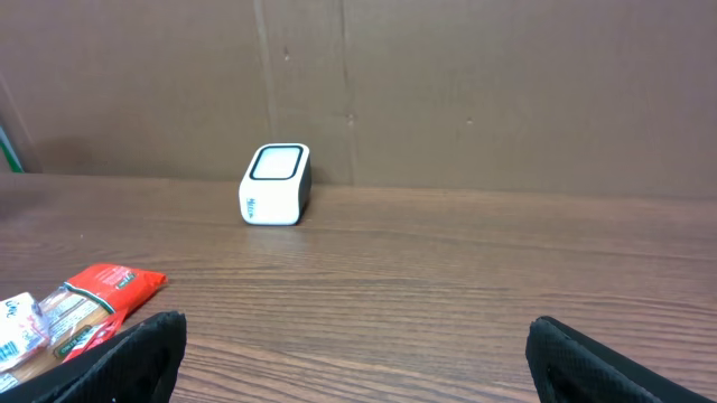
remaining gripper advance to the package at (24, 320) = 0.150 m
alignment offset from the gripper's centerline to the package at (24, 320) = Left by 0.268 m, down by 0.138 m
